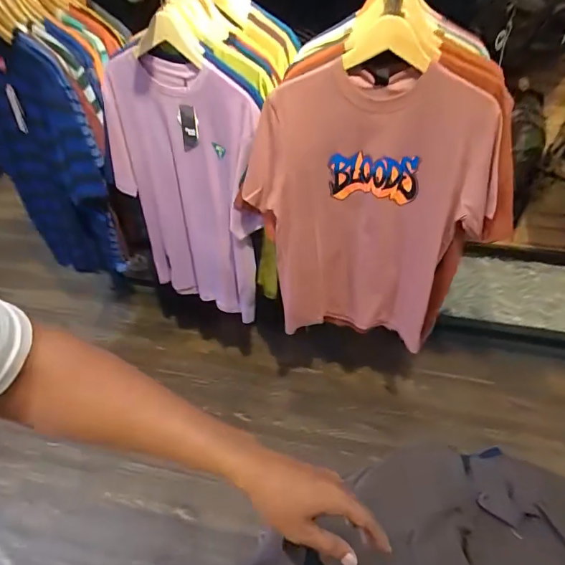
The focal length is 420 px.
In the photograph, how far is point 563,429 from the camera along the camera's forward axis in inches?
53.56

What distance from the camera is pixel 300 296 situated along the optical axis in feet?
3.932

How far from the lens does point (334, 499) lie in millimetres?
414

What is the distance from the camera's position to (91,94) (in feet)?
3.799

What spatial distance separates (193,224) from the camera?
1.302m

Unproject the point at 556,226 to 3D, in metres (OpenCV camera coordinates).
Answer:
(1.084, -0.220, 1.670)

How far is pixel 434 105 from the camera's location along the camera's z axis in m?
0.782

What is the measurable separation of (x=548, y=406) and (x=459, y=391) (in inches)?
10.96

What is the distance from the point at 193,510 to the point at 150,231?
34.53 inches

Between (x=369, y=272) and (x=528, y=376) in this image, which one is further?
(x=528, y=376)

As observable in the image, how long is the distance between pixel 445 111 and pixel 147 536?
135.4 cm

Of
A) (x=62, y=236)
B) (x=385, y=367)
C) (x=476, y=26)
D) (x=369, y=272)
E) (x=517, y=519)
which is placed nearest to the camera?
(x=517, y=519)

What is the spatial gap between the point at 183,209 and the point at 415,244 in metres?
0.697

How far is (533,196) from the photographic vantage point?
1489 millimetres

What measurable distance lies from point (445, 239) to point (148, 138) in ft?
2.687

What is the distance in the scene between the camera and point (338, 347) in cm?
164.4

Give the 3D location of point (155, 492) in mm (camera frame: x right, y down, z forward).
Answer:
(-401, 663, 1332)

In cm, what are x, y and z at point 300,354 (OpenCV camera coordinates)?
(7.1, 28.1, 164.5)

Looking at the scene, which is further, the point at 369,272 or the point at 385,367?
the point at 385,367

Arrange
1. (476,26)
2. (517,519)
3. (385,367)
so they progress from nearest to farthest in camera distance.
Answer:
(517,519)
(476,26)
(385,367)

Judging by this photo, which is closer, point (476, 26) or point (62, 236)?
point (476, 26)

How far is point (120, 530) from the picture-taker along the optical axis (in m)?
1.265

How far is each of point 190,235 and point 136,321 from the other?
69.2 centimetres
